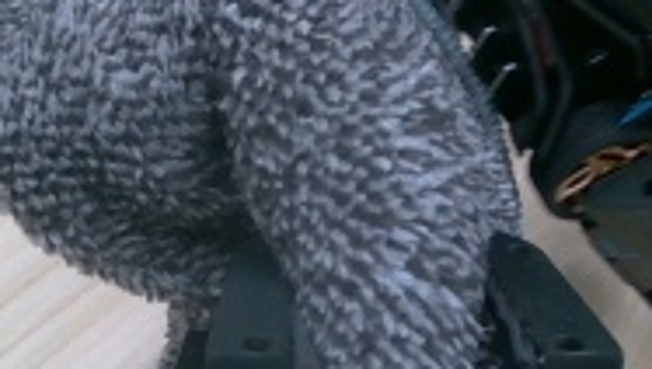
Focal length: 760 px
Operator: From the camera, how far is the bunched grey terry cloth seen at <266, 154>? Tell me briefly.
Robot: I'd say 3.3 in.
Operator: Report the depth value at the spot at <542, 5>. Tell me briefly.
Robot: It's about 5.8 in away.
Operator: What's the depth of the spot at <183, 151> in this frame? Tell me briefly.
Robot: Roughly 3.6 in from the viewpoint.
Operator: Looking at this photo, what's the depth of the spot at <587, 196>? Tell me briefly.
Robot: Its depth is about 5.2 in.
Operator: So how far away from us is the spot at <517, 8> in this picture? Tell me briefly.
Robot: Somewhere near 5.8 in.
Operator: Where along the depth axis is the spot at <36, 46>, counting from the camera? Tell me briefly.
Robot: It's about 3.7 in away.
